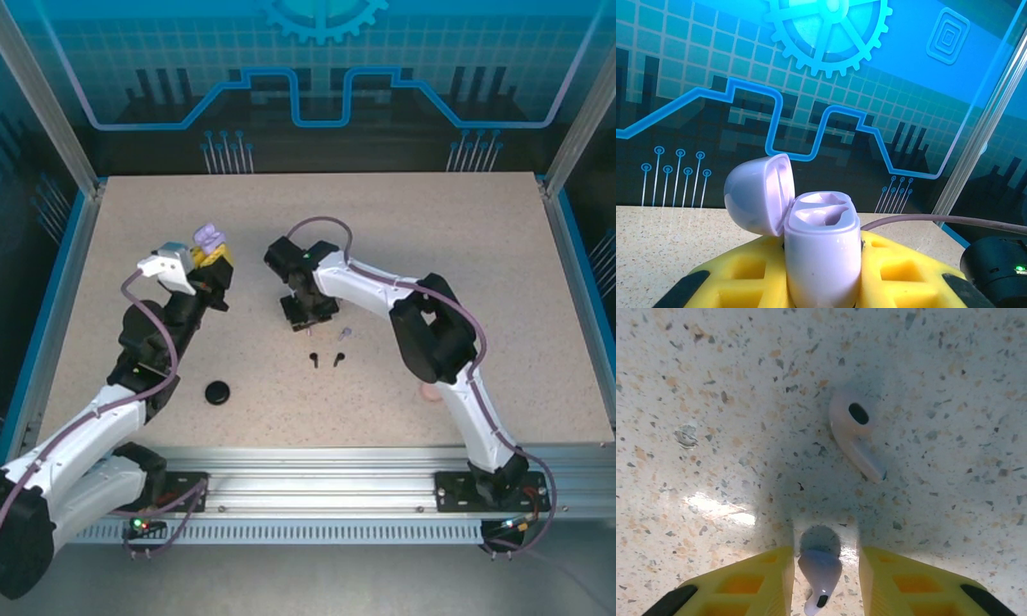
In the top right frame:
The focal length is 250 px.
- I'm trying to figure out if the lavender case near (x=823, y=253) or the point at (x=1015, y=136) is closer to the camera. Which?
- The lavender case near (x=823, y=253).
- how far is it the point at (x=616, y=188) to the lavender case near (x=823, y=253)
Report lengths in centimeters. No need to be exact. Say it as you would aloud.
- Fifty-eight centimetres.
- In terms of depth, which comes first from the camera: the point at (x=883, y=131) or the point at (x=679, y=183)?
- The point at (x=679, y=183).
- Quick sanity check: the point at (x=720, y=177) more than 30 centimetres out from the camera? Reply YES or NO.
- YES.
